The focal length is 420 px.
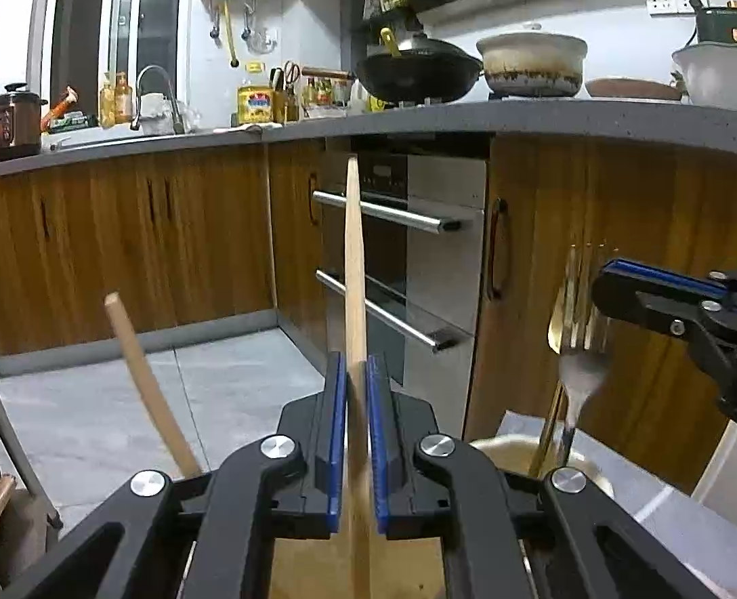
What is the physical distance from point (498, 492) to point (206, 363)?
1.475 metres

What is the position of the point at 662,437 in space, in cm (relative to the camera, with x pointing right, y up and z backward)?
(35.6, -17.5, -39.6)

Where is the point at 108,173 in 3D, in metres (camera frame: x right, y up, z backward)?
(-0.867, 0.407, -1.152)

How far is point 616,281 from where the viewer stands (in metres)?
0.134

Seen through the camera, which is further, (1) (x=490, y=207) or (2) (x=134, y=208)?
(2) (x=134, y=208)

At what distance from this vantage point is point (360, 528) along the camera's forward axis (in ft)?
0.313

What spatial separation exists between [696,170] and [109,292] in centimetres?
158.1

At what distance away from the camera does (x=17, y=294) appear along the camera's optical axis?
3.552 feet

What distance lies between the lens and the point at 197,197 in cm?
134.7

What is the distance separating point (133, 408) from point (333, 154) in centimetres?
96.6

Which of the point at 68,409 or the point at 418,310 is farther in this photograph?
the point at 68,409

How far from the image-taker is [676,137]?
11.96 inches

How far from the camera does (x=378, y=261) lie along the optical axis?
89.9 centimetres

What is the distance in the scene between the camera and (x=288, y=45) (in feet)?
5.586

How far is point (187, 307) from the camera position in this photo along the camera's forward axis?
4.771ft

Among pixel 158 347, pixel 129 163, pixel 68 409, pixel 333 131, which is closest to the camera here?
pixel 333 131

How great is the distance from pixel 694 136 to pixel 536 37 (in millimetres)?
495

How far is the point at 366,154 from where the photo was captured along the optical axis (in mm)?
863

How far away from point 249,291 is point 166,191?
0.498 meters

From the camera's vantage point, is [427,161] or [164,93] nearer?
[427,161]

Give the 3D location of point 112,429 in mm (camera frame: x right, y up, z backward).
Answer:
(-738, -394, -1010)

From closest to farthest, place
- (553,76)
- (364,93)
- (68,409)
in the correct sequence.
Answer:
1. (553,76)
2. (68,409)
3. (364,93)

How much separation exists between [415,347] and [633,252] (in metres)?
0.503
